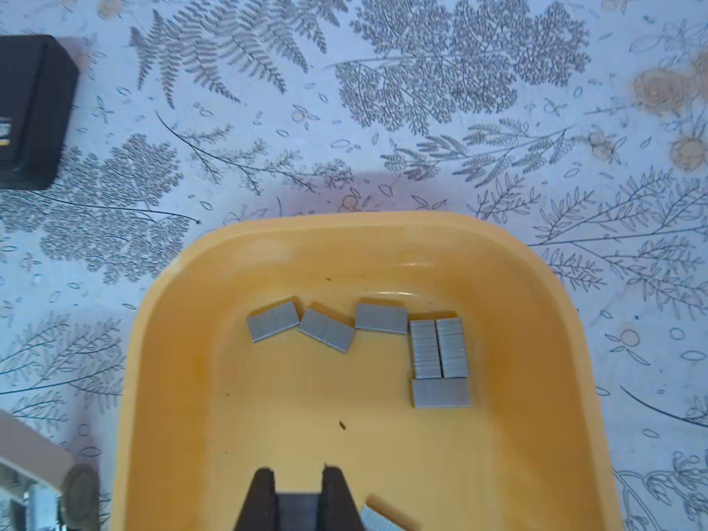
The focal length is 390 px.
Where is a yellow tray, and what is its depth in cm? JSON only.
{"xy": [496, 478], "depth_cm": 18.0}
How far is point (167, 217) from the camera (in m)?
0.23
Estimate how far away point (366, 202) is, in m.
0.22
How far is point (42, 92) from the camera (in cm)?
23.2
